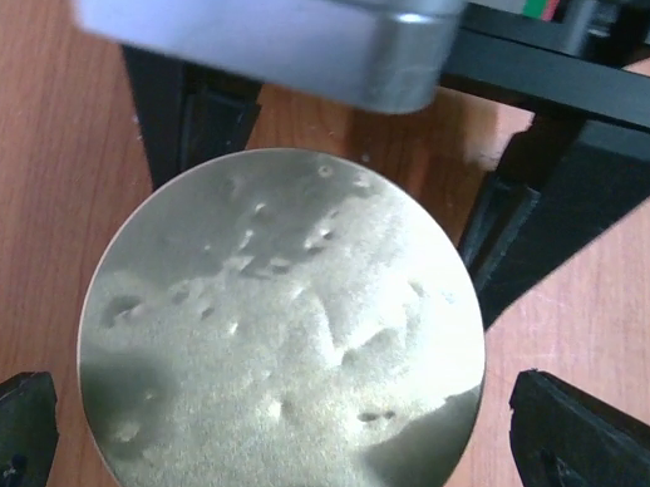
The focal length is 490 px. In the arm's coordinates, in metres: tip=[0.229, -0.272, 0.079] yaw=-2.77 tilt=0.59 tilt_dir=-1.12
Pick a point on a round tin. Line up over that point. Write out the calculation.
Round tin: at (285, 338)
Spot straight below the gripper: (284, 402)
Offset right in the image ≈ 0.001 m
Offset up in the image ≈ 0.013 m
Image right, in the arm's axes = (cos(yaw), sin(yaw)) = (cos(-2.77), sin(-2.77)) = (-0.932, -0.363)
Image up, in the arm's axes = (-sin(yaw), cos(yaw)) = (0.363, -0.932)
Move = offset right × image right + offset up × image up = 0.001 × (-0.932, -0.363) + 0.013 × (0.363, -0.932) = (0.004, -0.012) m
Goal = tip + move = (0.229, -0.272) + (0.004, -0.012) = (0.233, -0.284) m
Distance to move = √(0.004² + (-0.012)²) = 0.013 m
Lined up already (within 0.02 m)? 0.013 < 0.02, so yes
